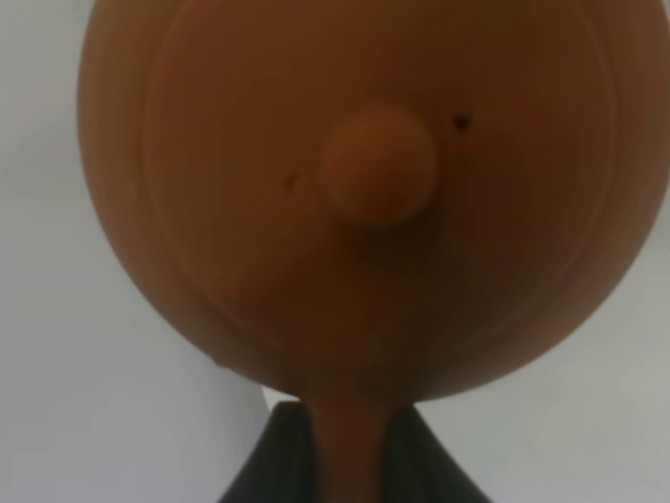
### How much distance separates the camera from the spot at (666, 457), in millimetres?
Looks like 236 millimetres.

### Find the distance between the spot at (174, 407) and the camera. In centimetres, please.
Close to 29.2 centimetres.

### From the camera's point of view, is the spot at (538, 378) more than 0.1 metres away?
Yes

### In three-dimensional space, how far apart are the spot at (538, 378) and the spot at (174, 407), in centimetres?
approx 13.9 centimetres

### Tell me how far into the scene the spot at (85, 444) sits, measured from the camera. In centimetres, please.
Its depth is about 28.5 centimetres.

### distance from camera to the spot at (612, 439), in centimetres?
About 24.7 centimetres from the camera.

